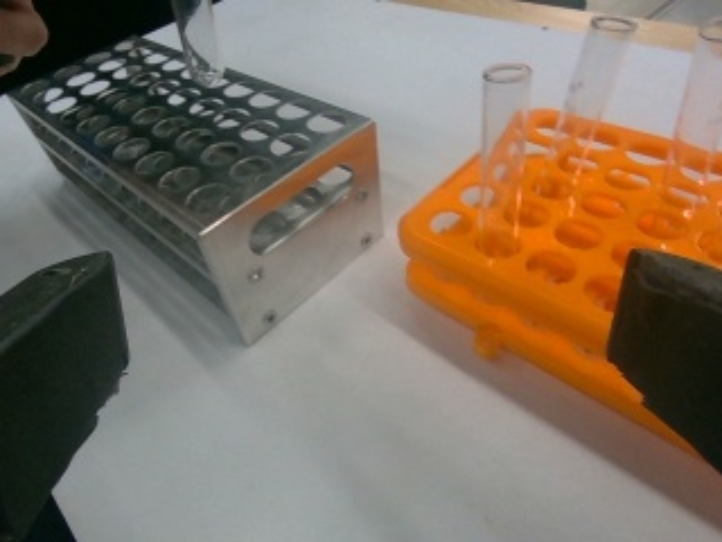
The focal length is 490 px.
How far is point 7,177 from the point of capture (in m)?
0.375

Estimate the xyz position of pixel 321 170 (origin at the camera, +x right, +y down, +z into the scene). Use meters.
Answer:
(-0.018, -0.045, 0.221)

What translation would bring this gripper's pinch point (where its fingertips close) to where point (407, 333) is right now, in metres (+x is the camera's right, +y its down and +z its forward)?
(0.020, 0.023, 0.122)

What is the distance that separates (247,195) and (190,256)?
0.041 meters

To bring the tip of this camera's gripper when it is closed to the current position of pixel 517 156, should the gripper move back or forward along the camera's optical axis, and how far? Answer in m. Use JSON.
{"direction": "forward", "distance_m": 0.062}

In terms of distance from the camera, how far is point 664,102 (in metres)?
0.348

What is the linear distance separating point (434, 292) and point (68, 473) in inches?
6.90

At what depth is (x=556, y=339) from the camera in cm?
19.1

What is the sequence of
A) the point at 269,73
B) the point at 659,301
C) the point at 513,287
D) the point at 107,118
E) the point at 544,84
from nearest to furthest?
the point at 659,301 → the point at 513,287 → the point at 107,118 → the point at 544,84 → the point at 269,73

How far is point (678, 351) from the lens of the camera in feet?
0.250

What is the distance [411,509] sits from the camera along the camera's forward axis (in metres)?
0.180

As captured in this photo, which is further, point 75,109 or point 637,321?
point 75,109

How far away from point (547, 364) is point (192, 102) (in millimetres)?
221

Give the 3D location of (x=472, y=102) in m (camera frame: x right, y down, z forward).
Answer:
(0.084, -0.127, 0.376)

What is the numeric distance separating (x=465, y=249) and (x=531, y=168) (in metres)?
0.063

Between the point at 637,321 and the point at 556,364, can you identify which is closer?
the point at 637,321

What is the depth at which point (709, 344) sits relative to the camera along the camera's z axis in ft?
0.234

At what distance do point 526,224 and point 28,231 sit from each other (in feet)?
1.045

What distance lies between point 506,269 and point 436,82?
0.262 metres

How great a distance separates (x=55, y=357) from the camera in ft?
0.219

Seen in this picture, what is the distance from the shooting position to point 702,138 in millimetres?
187

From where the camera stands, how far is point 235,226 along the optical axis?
19.8 cm

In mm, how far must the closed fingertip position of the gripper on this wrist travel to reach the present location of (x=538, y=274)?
107

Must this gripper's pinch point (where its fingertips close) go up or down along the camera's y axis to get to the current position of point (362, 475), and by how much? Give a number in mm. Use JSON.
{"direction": "down", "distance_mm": 73}

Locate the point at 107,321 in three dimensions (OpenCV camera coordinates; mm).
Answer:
(-43, 9, 80)

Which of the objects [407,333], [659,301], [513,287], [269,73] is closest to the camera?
[659,301]
